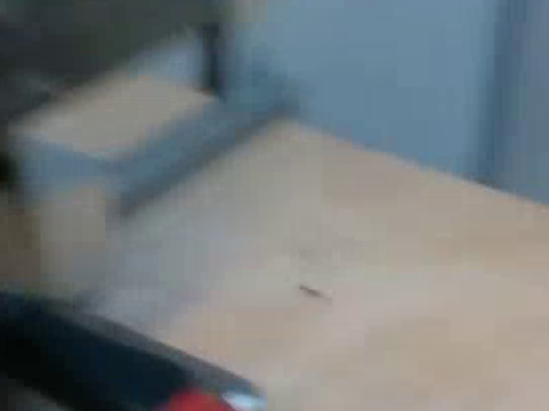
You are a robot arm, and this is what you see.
What's nearer the camera in this picture, pixel (244,278) or pixel (327,41)? Tell me briefly.
That would be pixel (244,278).
What's nearer the camera in this picture, pixel (473,353) or pixel (466,142)? Tell me briefly.
That would be pixel (473,353).
What's nearer the camera in this picture, pixel (501,171) or pixel (77,96)? Tell me briefly.
That would be pixel (77,96).
From this vantage point, how far off is pixel (258,98)? Give it in cm. Tell me briefly.
Estimated at 83.3 cm.
If you stretched a string from pixel (466,142) straight to pixel (327,41), how long would it be? Give it in cm. Tell me briefly.
Straight line: 21.4 cm.
